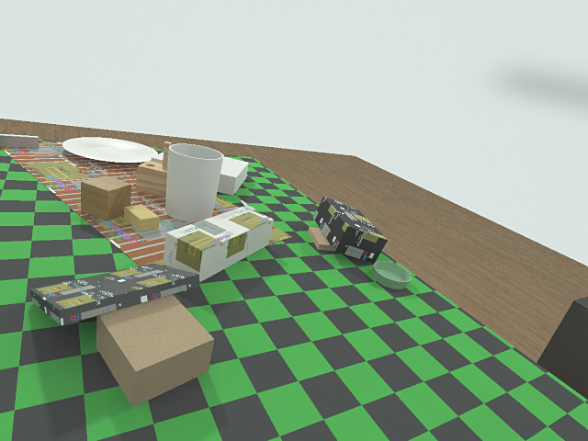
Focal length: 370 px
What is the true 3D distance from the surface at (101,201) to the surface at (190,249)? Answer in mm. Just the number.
192
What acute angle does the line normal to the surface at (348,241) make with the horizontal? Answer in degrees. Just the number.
0
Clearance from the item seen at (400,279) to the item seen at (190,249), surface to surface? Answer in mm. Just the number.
168
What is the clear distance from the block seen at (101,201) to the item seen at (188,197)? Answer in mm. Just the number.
54
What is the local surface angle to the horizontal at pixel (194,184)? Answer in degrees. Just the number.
88
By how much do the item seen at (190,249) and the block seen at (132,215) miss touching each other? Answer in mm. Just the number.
79
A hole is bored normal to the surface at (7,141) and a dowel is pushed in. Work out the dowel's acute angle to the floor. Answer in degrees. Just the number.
1
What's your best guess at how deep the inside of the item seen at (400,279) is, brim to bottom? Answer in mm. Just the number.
13
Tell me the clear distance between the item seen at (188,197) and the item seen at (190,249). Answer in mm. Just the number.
57
